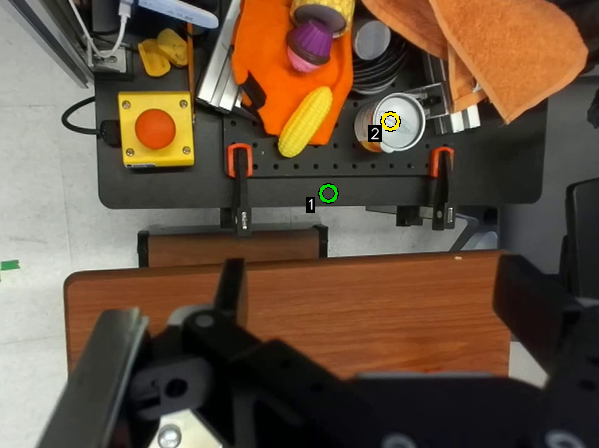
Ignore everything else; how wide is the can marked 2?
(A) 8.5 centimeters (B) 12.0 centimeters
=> A
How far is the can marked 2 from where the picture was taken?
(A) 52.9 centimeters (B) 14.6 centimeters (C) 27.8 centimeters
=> A
